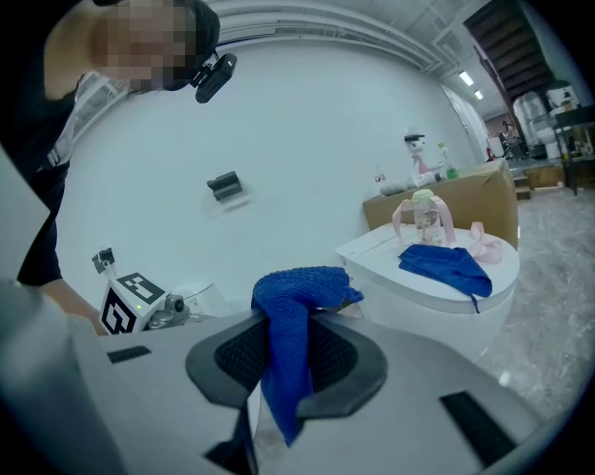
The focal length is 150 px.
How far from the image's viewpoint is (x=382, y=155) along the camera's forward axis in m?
1.05

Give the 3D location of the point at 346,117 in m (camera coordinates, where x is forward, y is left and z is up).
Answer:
(0.978, -0.410, 0.986)

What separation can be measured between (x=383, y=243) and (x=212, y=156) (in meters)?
1.09

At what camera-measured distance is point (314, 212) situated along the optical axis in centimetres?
93.7

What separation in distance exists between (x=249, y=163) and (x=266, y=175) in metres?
0.14

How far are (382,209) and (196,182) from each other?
3.861ft

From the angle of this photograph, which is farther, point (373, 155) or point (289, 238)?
point (373, 155)

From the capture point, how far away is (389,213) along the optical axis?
795 mm

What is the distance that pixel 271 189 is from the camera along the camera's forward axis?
2.872ft

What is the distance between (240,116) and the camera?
2.655ft

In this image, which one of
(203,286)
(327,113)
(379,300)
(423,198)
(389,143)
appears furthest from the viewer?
(389,143)

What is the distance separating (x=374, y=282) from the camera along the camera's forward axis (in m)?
0.47

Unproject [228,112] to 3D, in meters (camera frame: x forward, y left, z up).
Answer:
(0.788, 0.483, 0.893)

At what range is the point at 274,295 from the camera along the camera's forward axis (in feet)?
0.29

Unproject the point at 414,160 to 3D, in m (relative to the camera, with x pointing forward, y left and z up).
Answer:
(0.818, -0.835, 0.551)

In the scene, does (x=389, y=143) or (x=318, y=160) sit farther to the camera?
(x=389, y=143)

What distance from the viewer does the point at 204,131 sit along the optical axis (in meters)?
0.76

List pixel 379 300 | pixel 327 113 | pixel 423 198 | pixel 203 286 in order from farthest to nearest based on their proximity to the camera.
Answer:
pixel 327 113
pixel 203 286
pixel 379 300
pixel 423 198

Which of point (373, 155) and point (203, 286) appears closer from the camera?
point (203, 286)

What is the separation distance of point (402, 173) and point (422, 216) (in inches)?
40.94

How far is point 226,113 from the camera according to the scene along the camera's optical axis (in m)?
0.79

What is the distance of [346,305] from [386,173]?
1.01m
